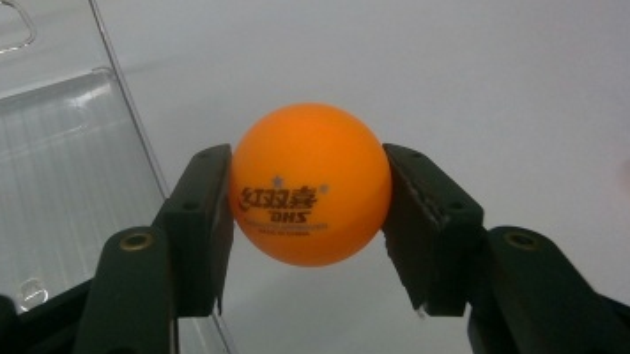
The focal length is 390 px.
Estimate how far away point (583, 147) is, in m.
0.275
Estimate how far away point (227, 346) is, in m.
0.192
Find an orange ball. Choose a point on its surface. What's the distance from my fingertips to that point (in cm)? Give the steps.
Where the fingertips would meet: at (301, 178), depth ≈ 11.4 cm
Orange ball: at (308, 195), depth ≈ 6.9 cm
Forward = object depth − fingertip depth = 6.9 − 11.4 = -4.5 cm
Right of the fingertips ≈ -0.3 cm
Down from the fingertips ≈ 0.0 cm
Total distance = √(forward² + right² + down²) = √((-4.5)² + (-0.3)² + 0.0²) = 4.5 cm
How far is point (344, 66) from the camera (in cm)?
28.2
